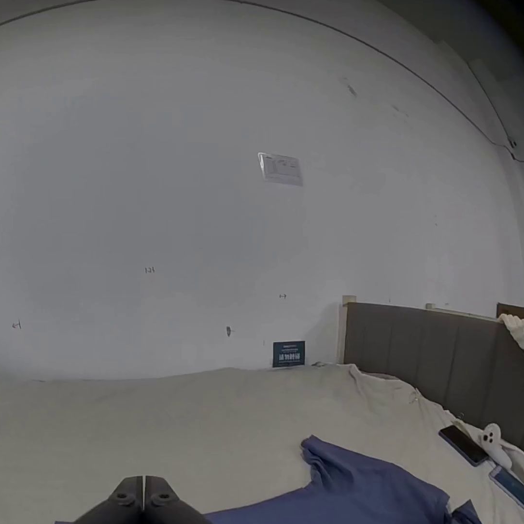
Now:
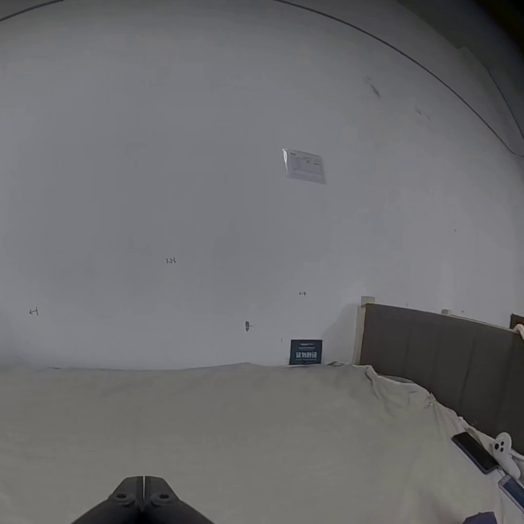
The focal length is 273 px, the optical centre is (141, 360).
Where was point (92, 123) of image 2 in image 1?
[69, 136]
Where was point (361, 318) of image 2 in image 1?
[343, 317]
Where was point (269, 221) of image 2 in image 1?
[247, 226]
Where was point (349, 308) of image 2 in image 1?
[330, 308]
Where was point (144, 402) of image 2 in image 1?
[126, 411]
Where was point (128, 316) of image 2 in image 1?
[110, 326]
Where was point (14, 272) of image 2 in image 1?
out of view
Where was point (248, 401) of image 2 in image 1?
[231, 406]
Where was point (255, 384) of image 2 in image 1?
[238, 389]
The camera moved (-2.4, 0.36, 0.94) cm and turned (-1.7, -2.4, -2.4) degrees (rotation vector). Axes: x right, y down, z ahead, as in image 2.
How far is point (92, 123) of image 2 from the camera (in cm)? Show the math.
Match in image 1: (69, 136)
Lens distortion: too large to triangulate
Estimated depth ~ 96.1 cm
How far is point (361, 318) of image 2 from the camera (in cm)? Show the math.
Match in image 1: (343, 317)
Lens distortion: too large to triangulate
Estimated depth ~ 101.1 cm
